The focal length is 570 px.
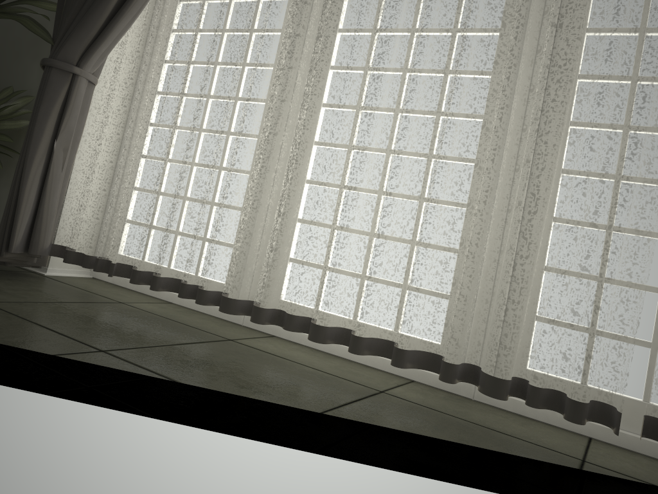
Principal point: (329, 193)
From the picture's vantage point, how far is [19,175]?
2357 millimetres

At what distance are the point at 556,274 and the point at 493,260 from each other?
20cm

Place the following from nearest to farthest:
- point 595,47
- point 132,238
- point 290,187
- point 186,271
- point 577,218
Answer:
point 577,218
point 595,47
point 290,187
point 186,271
point 132,238

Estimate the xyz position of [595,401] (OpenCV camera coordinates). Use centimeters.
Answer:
(72, 56, 154)

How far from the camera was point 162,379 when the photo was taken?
1.77m

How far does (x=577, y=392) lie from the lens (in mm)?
1478

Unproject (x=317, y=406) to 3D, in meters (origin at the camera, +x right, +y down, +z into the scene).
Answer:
(-0.03, 0.56, 1.49)

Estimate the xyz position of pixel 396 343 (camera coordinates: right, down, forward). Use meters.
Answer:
(0.21, 0.46, 1.74)

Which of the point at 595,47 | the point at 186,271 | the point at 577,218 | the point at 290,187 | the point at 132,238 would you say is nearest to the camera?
the point at 577,218

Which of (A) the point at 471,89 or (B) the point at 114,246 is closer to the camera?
(A) the point at 471,89

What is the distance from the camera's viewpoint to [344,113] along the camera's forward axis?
202 centimetres

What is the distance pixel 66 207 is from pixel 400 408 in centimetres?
185

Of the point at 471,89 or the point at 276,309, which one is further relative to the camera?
the point at 276,309

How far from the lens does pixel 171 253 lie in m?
2.27

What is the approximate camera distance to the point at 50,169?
242 centimetres

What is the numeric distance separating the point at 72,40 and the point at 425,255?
174 centimetres

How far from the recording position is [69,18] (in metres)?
2.42

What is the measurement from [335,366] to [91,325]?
2.74 feet

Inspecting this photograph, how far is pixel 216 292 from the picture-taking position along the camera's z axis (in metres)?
2.17

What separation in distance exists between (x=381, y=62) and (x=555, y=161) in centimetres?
66

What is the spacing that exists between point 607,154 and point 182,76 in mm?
1718

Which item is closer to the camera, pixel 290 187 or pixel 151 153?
pixel 290 187

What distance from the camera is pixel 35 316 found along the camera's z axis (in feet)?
5.95
